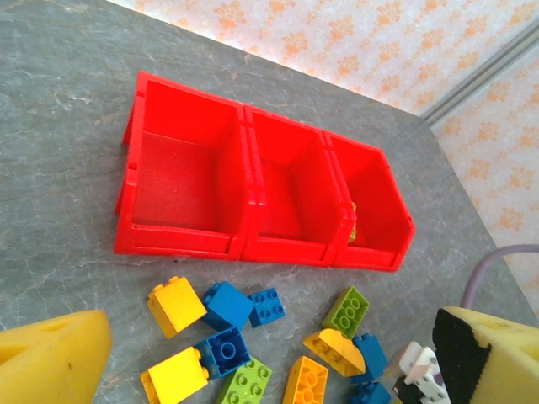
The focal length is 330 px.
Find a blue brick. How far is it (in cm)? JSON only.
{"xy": [229, 307], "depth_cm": 30.7}
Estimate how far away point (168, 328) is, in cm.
28.3
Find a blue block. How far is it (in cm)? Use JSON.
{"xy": [223, 351], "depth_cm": 28.5}
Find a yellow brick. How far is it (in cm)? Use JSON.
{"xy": [174, 305], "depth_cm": 28.3}
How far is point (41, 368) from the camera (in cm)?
7.1
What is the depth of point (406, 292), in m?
0.490
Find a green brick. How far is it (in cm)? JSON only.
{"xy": [345, 316], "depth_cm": 38.3}
